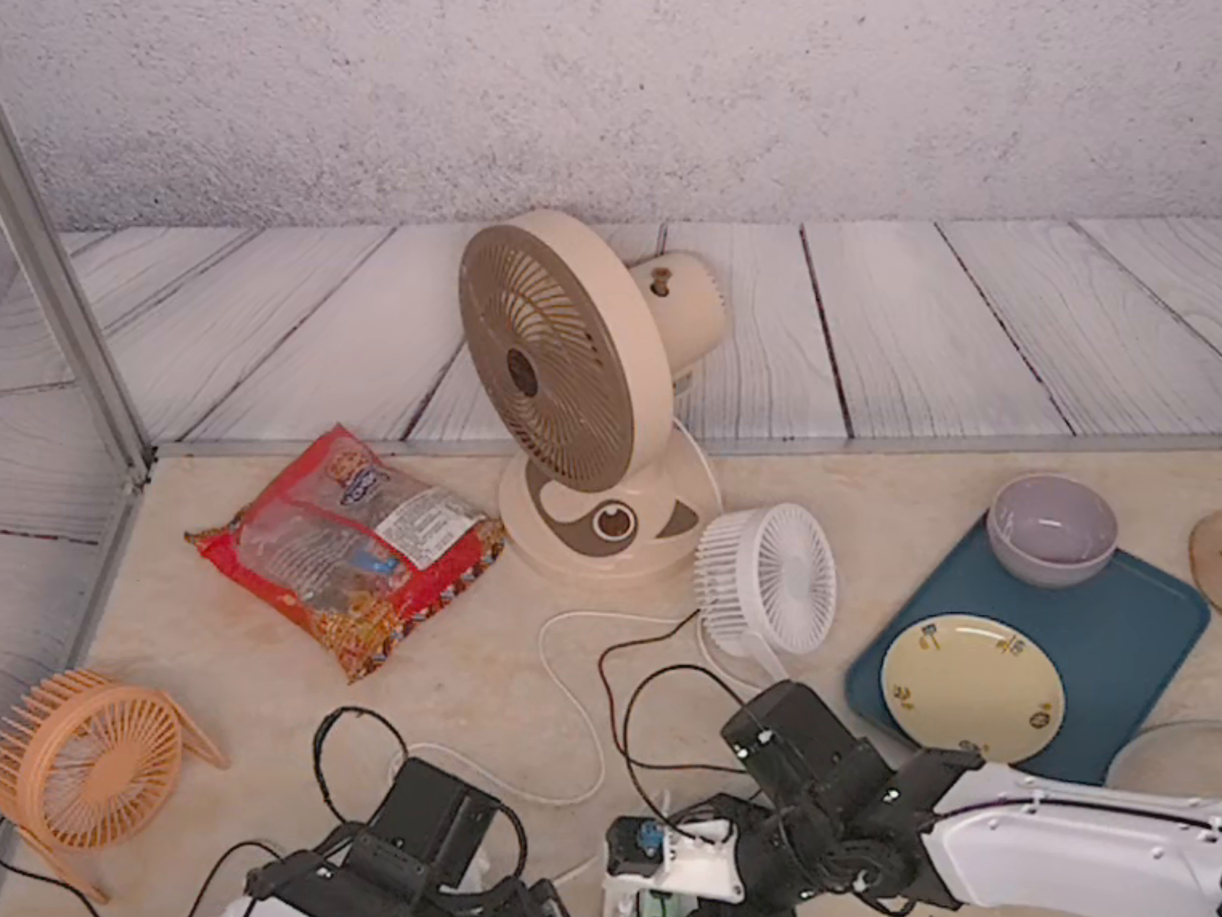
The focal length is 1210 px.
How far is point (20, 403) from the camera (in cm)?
106.5
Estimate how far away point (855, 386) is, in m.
1.22
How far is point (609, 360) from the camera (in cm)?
90.9
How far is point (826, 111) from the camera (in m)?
1.01
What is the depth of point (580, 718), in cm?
102.6
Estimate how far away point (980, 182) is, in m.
1.05
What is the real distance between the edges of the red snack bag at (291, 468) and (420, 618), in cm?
21.8
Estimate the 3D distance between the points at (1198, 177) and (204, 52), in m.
0.83
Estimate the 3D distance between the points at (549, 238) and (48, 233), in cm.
47.0
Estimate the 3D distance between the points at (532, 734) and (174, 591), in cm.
37.4
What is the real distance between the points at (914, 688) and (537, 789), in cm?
33.0
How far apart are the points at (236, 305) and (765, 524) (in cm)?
54.8
